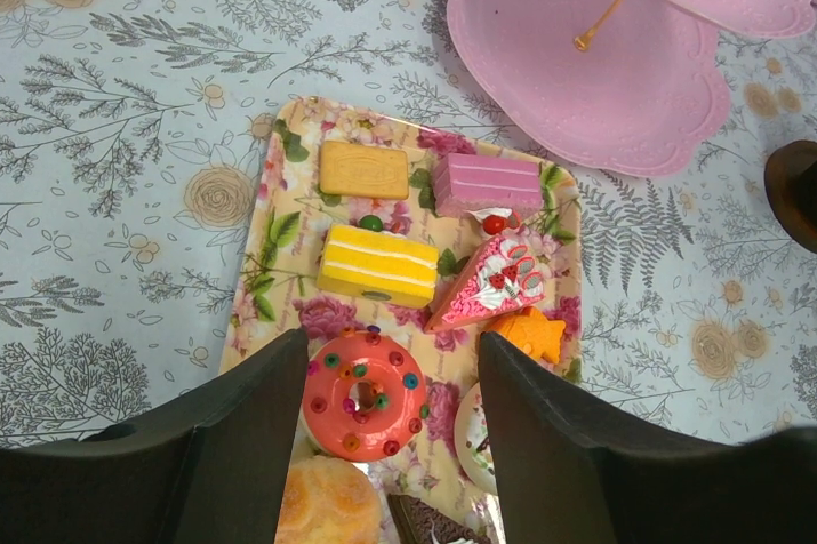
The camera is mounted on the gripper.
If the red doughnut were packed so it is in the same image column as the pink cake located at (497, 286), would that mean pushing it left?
no

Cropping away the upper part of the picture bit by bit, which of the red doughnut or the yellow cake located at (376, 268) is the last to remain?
the red doughnut

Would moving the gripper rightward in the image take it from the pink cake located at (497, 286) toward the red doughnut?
no

